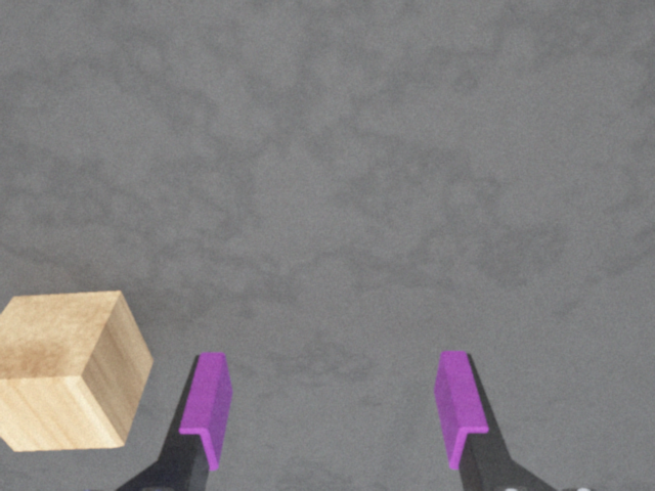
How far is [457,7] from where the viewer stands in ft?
0.309

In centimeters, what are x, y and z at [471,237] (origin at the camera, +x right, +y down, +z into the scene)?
(3.9, -0.2, 13.0)

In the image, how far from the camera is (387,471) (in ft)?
0.687

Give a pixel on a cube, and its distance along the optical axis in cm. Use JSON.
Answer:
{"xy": [70, 371], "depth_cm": 11.8}

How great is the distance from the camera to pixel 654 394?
6.87 inches

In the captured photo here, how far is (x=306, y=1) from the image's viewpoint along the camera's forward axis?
9.4cm

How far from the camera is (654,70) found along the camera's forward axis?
102mm

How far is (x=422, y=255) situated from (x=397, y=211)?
0.055 ft

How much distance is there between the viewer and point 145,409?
0.180 metres

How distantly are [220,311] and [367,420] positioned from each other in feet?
0.253

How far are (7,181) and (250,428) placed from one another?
0.121 meters

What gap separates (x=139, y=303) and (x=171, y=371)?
0.110ft

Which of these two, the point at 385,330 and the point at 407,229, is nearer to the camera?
the point at 407,229

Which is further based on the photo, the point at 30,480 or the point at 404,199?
the point at 30,480

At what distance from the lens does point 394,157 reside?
11.5 cm

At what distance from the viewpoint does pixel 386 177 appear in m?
0.118

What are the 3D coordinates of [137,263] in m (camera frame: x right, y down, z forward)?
(-0.053, 0.005, 0.135)

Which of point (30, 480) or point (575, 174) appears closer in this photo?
point (575, 174)
